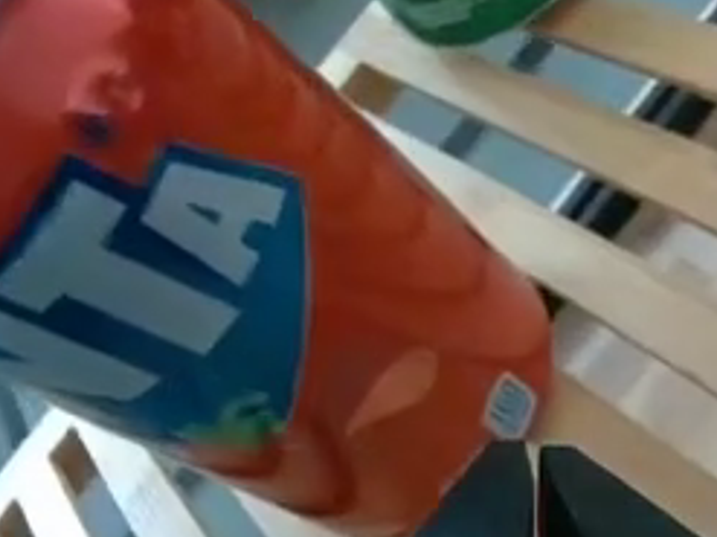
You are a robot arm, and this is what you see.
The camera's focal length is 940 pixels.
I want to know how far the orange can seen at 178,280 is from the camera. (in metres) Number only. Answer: 0.120
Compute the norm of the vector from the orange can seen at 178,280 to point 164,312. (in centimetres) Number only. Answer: 0.5
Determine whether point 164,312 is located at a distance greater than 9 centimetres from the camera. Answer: Yep
